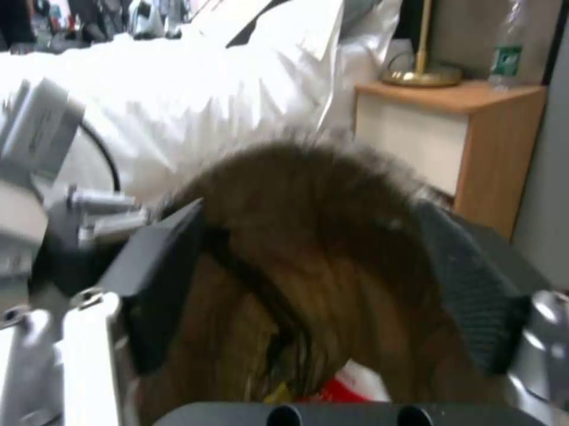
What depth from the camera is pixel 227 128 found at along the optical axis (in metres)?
0.70

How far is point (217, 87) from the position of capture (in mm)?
673

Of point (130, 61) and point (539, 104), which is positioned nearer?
point (130, 61)

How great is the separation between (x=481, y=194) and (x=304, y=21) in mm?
532

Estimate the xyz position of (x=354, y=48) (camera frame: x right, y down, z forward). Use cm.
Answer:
(20.8, -37.5, 86.4)

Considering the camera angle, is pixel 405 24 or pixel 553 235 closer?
pixel 553 235

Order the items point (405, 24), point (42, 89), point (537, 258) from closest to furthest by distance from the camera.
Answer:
point (42, 89) < point (537, 258) < point (405, 24)

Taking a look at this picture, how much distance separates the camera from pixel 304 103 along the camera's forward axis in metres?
0.75

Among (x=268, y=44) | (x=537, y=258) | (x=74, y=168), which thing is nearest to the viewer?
(x=74, y=168)

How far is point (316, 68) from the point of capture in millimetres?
709

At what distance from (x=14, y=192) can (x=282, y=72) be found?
1.970ft

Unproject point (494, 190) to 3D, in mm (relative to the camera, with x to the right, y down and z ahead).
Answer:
(530, -46, 725)

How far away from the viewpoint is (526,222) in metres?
0.84

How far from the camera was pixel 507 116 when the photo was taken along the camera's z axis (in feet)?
2.16

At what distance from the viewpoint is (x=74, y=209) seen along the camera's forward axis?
0.22 meters

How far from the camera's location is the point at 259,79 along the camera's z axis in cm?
70.8

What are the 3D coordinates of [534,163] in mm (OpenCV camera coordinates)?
(692, -108, 792)

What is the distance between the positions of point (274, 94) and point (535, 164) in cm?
73.3

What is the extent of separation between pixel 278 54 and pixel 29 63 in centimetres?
51.3

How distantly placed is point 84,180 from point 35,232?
481 mm

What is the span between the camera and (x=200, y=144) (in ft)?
2.23

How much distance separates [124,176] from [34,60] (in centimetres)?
23.6

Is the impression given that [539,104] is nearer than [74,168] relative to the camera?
No
